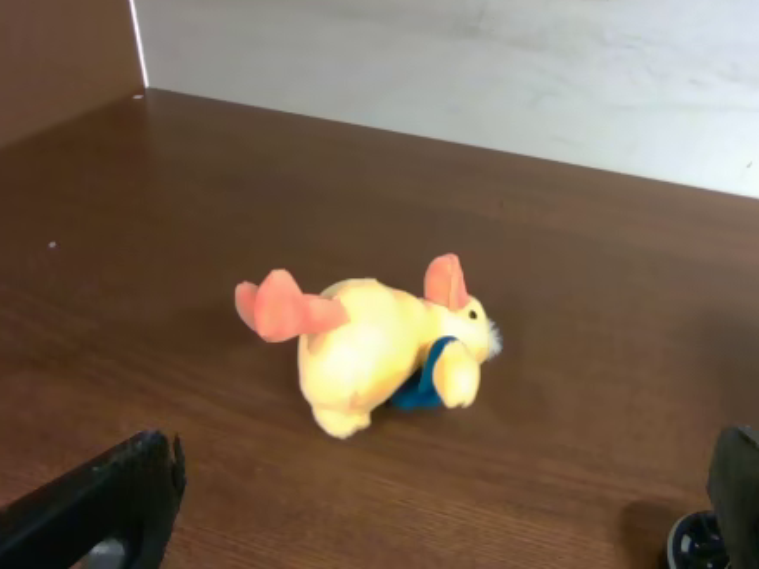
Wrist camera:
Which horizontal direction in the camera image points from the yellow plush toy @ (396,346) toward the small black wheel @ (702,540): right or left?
right
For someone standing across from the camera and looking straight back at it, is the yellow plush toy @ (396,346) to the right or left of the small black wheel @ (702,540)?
right
